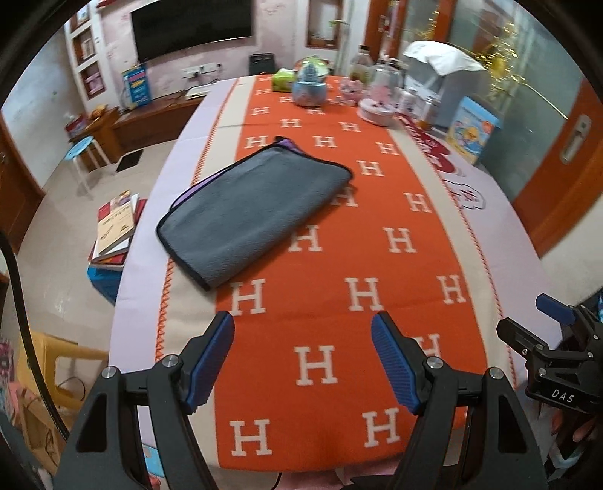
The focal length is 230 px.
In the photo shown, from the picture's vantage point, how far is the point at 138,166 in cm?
156.7

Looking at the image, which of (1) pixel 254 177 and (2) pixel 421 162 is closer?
(1) pixel 254 177

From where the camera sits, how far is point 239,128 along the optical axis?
490mm

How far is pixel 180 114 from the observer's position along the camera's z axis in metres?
1.521

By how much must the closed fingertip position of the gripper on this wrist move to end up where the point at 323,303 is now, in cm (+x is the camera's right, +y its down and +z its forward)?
(3.0, 2.4, 15.3)

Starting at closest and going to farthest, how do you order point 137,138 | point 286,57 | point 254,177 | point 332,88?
point 254,177 → point 332,88 → point 286,57 → point 137,138

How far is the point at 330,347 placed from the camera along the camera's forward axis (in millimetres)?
255

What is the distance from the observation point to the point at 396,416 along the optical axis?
0.686ft

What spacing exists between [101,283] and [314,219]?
2.417 ft

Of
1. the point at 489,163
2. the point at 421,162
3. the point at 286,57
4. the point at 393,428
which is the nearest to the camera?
the point at 393,428

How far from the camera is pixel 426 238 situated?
1.132 feet

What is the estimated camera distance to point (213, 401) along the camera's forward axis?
0.700 feet

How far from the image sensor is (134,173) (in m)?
1.521

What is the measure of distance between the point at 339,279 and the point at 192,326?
0.652ft

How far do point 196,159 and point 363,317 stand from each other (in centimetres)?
43.5

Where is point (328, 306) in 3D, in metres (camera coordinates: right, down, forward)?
(0.035, 0.063, 0.281)

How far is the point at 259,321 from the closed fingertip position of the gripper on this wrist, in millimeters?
151

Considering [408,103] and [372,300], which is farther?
[408,103]

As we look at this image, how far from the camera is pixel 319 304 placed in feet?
0.926

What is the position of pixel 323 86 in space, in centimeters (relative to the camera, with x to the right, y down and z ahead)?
(6.6, -47.6, 52.6)

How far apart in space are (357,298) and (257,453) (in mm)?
229

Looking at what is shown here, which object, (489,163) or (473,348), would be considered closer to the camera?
(473,348)

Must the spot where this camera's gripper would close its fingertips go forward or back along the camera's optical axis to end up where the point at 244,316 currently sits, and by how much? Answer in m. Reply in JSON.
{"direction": "forward", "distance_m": 0.139}

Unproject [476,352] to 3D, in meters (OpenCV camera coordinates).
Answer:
(0.260, 0.143, 0.245)

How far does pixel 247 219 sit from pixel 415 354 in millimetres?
291

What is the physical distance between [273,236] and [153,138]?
218.6 cm

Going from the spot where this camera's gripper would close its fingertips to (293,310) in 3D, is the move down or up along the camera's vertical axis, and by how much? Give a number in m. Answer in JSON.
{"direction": "down", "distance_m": 0.031}
